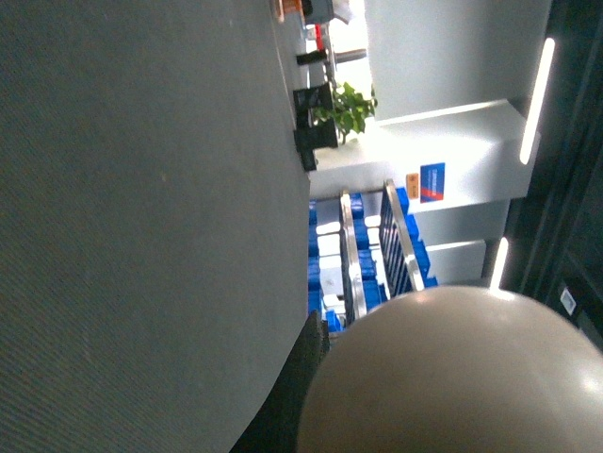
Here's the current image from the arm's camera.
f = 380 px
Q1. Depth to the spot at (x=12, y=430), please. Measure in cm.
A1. around 16.1 centimeters

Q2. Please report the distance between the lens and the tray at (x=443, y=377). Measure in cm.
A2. around 6.8 centimeters

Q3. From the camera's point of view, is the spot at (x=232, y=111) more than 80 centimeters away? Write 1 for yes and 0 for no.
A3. 0

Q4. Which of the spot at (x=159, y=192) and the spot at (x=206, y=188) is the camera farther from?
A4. the spot at (x=206, y=188)

